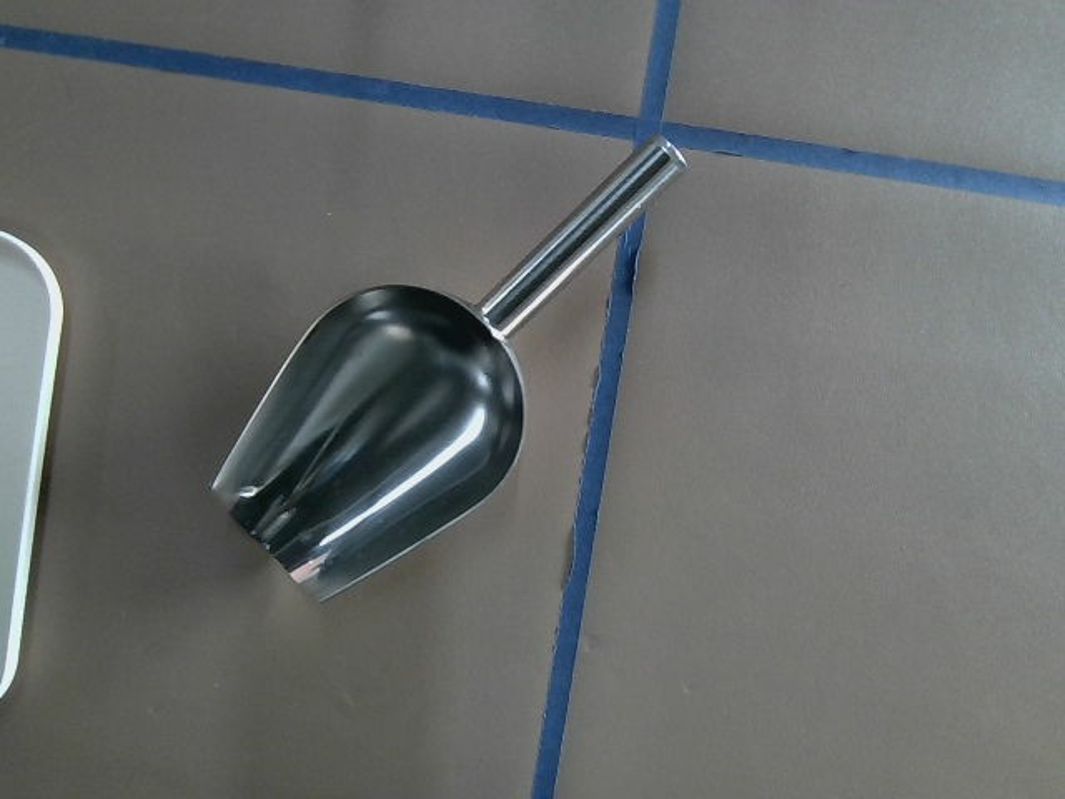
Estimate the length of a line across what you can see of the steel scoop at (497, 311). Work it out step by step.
Real span ≈ 23.5 cm
Edge pixels: (265, 545), (668, 141)
Span in the image = √((668 - 265)² + (545 - 141)²) = 571 px
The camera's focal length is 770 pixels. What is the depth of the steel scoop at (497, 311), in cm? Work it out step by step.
Distance = focal length × real span / span in the image = 770 × 23.5 / 571 = 31.7 cm
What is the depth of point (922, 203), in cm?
33.5
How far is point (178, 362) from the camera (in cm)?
34.3
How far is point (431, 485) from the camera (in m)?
0.32
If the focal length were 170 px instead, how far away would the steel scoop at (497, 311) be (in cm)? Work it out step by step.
Distance = focal length × real span / span in the image = 170 × 23.5 / 571 = 7.0 cm
